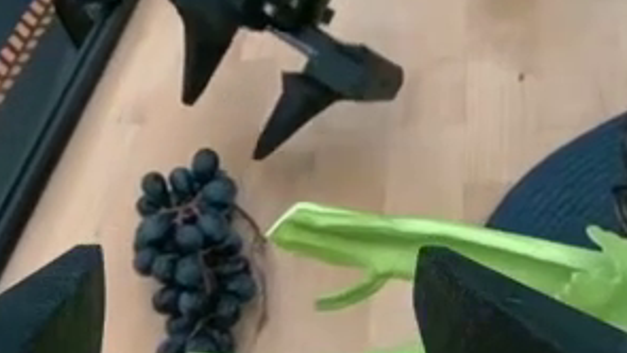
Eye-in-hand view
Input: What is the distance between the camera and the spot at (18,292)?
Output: 0.08 metres
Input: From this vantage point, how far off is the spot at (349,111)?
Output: 0.49 metres
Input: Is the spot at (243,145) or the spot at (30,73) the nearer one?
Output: The spot at (243,145)
